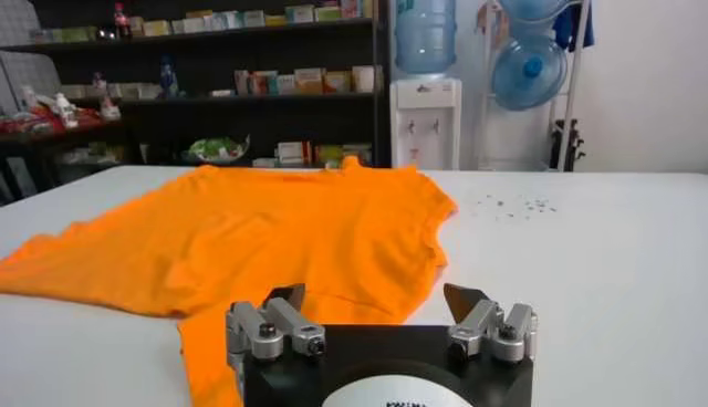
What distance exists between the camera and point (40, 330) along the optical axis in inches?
13.25

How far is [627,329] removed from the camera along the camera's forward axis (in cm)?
29.1

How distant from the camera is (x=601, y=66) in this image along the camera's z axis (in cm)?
165.8

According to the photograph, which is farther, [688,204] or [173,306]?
[688,204]

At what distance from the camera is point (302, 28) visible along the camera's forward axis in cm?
167.7

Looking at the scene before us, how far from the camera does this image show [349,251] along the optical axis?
0.43 meters

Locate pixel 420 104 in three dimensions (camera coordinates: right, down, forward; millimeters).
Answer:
(264, -423, 1525)

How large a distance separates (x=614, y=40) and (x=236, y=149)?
196.3 cm

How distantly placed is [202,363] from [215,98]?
186.1 cm

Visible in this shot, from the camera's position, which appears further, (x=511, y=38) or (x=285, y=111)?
(x=285, y=111)

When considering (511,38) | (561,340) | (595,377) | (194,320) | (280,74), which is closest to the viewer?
(595,377)

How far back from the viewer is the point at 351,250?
42.8cm

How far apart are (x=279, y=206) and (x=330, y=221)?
110 mm

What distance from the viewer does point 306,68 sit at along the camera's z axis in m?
1.96

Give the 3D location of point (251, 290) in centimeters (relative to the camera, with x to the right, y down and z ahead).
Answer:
(-10.9, 8.7, 37.1)

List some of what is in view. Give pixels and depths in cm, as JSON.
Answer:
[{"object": "shirt", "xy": [254, 239], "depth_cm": 47.7}]

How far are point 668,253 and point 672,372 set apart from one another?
0.19 m

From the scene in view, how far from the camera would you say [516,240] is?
432 mm
